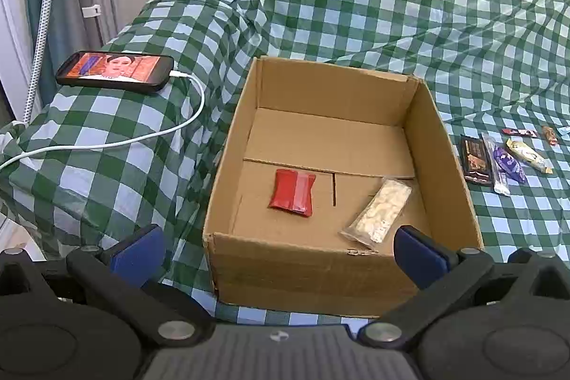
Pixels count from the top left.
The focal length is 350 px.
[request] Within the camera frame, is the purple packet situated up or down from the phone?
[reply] Down
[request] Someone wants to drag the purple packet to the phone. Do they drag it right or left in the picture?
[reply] Left
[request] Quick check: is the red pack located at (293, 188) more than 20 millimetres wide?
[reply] Yes
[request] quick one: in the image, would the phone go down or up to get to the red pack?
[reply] Down
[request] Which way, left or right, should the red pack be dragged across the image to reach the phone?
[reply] Left
